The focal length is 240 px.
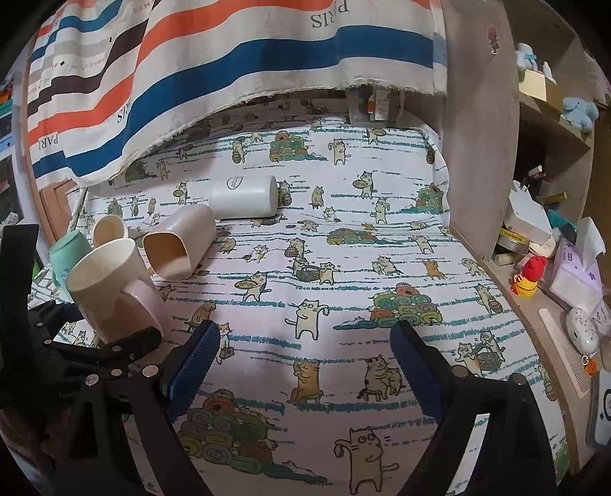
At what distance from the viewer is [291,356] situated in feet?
0.601

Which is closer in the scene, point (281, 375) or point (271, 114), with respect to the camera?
point (281, 375)

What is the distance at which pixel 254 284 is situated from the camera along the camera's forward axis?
0.851ft

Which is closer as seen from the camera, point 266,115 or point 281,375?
point 281,375

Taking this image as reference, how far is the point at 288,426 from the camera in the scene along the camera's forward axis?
0.132m

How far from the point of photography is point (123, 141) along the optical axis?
0.337m

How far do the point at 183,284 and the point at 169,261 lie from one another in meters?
0.055

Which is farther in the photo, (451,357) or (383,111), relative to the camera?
(383,111)

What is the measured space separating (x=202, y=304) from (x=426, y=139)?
46.5 cm

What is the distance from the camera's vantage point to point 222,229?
39.1 cm

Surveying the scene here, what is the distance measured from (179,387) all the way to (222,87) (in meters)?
0.452

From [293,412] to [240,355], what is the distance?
6.8 cm

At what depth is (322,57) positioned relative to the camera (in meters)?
0.324

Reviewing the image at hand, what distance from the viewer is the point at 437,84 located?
0.886ft

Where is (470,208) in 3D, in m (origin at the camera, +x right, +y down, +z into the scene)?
(0.263, -0.079, 0.303)

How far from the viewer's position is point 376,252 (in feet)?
1.009

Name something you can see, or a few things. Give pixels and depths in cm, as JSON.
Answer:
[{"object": "cat-print cloth", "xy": [344, 267], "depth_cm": 28.3}]

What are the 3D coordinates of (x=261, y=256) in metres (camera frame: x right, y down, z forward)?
(-0.060, -0.002, 0.309)
